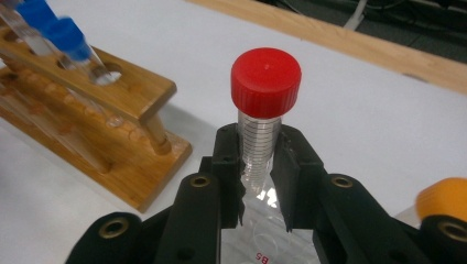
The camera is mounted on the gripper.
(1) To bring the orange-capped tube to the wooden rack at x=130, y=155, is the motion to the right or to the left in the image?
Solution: Left
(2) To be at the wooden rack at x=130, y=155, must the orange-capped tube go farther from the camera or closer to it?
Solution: Farther
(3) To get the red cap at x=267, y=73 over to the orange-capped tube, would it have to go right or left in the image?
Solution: Right
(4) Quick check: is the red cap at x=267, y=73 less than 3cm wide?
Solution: Yes
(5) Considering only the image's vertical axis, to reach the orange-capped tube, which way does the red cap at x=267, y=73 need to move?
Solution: Down
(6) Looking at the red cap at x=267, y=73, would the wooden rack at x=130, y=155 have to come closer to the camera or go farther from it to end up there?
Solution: Closer
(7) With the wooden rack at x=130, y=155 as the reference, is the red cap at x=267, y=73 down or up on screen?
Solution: Up
